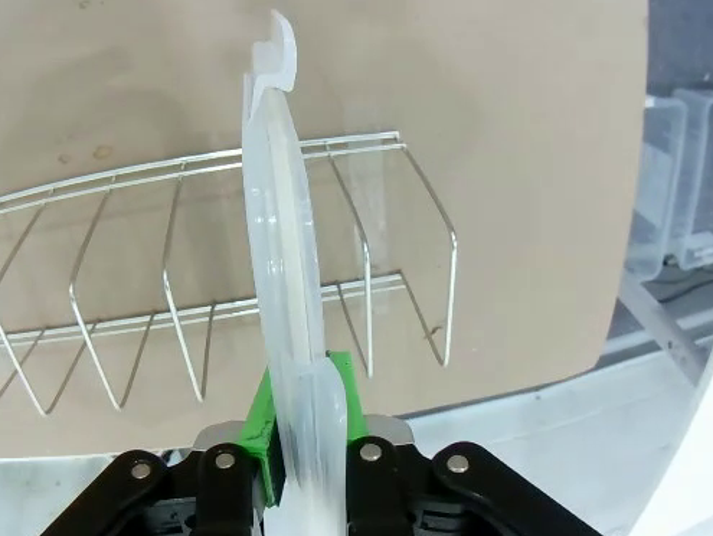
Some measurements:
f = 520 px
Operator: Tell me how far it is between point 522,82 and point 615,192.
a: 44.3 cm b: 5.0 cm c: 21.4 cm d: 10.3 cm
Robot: d
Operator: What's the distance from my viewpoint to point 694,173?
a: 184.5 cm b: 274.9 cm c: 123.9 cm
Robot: c
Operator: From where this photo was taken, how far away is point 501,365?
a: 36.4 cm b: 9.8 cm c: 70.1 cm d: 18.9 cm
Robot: a
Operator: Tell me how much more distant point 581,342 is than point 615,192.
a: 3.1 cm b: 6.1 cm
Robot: b
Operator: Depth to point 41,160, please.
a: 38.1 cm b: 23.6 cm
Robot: b
